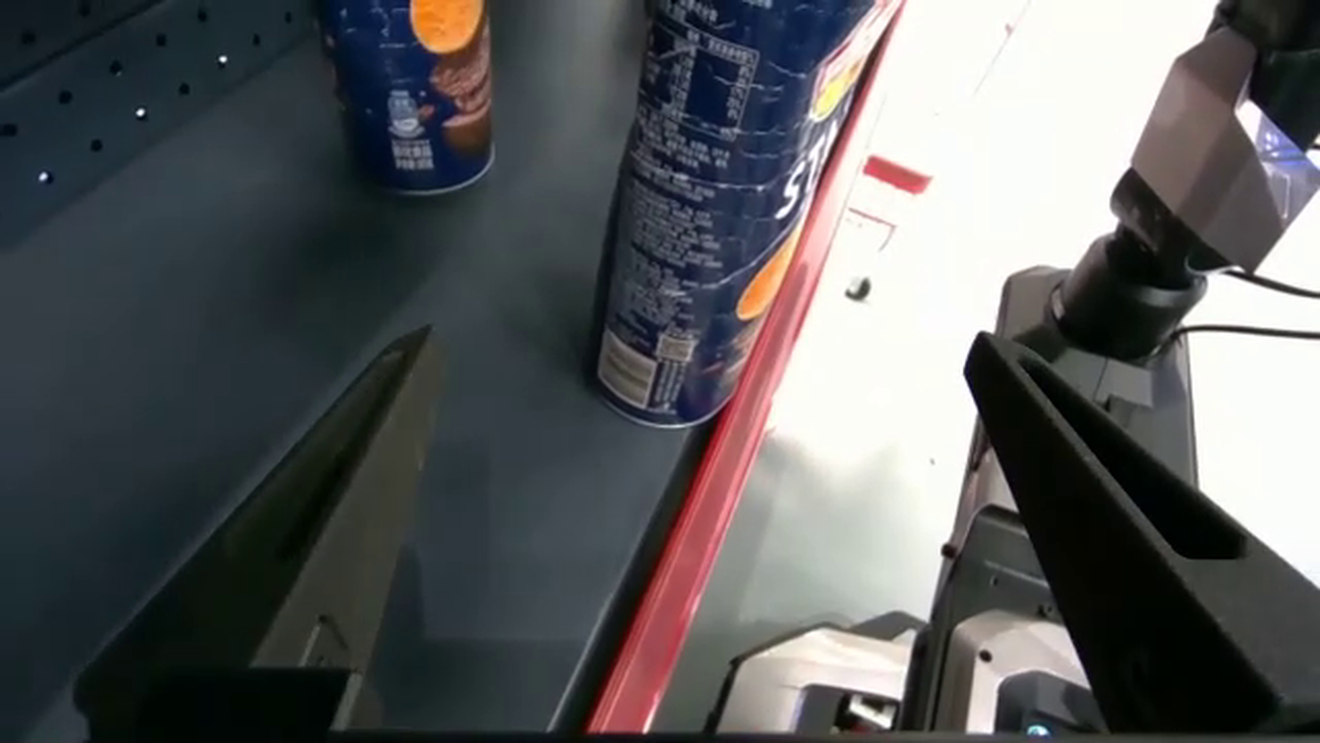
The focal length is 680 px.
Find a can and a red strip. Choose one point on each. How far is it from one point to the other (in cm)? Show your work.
Can: pixel (405, 48), depth ≈ 25.4 cm
Red strip: pixel (656, 632), depth ≈ 23.5 cm
Gap across the image ≈ 23.3 cm
Depth gap = 25.4 − 23.5 = 1.9 cm
Total distance = √(gap across the image² + depth gap²) = √(23.3² + 1.9²) = 23.4 cm
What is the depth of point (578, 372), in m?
0.275
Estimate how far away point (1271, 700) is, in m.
0.067
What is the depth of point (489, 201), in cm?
31.6
